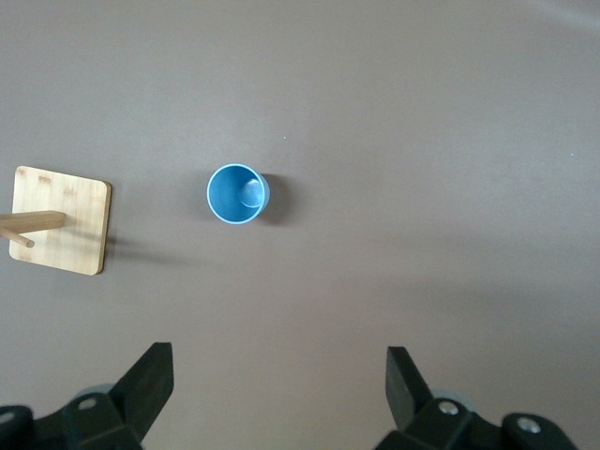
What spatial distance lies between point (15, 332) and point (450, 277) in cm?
75.5

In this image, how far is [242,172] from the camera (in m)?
0.526

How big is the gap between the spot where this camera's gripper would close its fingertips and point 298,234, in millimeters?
424

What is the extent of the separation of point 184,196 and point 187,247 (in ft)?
0.279

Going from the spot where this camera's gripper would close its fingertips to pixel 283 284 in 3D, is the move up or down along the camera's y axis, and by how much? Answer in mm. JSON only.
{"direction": "down", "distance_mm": 29}

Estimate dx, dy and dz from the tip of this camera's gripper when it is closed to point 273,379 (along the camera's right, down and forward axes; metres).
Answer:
(-0.040, 0.193, 0.451)

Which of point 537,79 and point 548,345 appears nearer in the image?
point 537,79

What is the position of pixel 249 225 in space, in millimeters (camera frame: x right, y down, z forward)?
(-86, -6, 589)

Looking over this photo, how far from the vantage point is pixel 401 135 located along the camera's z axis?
1.824 ft

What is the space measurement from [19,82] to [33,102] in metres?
0.039

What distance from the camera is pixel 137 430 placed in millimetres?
122

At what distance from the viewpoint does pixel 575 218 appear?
55.2 centimetres

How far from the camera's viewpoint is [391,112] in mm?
553

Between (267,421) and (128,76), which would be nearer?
(128,76)

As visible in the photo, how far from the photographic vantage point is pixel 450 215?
56.4cm

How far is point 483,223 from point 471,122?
6.14 inches

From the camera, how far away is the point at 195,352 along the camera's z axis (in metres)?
0.620

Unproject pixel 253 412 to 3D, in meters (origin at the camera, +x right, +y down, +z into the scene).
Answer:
(-0.085, 0.318, 0.625)

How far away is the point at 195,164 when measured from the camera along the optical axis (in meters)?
0.584

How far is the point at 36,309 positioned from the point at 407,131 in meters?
0.697

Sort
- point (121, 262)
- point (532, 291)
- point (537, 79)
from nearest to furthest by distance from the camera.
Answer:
1. point (537, 79)
2. point (532, 291)
3. point (121, 262)

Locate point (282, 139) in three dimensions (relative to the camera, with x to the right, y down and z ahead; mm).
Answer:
(-32, -141, 570)

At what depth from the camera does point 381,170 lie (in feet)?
1.851

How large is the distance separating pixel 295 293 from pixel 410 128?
0.316 metres

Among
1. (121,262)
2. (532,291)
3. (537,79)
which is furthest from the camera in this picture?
(121,262)

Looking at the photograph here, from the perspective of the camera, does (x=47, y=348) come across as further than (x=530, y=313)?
Yes

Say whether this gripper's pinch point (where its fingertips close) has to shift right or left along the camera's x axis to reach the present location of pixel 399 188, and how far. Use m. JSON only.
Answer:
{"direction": "right", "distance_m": 0.161}
